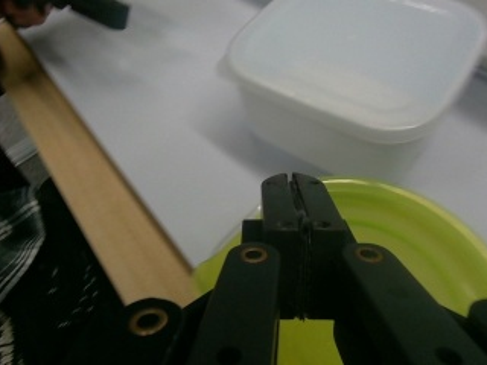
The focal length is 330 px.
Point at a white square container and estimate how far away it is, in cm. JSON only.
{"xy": [350, 67], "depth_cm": 17.6}
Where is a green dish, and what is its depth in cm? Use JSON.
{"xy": [394, 219], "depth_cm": 16.2}
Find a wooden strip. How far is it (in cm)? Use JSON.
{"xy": [146, 266], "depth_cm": 21.4}
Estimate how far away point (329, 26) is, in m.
0.196
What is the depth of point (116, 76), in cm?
29.4
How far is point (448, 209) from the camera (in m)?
0.194
